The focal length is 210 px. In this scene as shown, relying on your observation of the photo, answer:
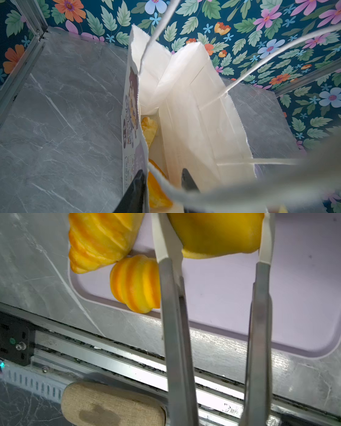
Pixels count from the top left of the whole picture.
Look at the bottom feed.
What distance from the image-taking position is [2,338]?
41.2 cm

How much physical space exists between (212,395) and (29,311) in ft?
1.057

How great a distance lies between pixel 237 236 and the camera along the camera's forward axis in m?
0.130

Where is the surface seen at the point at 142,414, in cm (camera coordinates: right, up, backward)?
(-3.5, -12.5, -31.1)

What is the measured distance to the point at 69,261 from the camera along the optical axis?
0.314 meters

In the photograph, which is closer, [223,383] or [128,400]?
[223,383]

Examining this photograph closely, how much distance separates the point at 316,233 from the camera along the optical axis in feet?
0.687

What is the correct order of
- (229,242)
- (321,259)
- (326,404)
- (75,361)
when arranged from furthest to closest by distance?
(75,361)
(326,404)
(321,259)
(229,242)

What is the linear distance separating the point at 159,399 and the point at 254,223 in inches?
11.38

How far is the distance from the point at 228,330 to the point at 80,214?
0.731 ft

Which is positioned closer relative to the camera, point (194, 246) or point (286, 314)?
point (194, 246)

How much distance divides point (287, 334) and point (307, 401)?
9.7cm

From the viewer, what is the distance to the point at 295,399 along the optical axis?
26.2 centimetres

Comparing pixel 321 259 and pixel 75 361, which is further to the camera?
pixel 75 361

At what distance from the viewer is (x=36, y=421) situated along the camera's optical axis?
0.438 metres

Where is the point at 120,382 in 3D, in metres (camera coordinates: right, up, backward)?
(-0.074, -0.094, -0.362)

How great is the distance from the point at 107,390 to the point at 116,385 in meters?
0.030

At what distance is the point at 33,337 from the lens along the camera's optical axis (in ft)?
1.314

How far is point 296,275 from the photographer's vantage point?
22.7 centimetres

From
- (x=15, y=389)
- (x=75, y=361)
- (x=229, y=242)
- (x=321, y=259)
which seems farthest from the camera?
(x=15, y=389)

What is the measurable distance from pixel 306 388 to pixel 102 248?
1.033ft

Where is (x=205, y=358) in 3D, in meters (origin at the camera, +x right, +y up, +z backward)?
(0.055, -0.053, -0.300)

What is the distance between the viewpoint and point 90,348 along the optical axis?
1.224ft
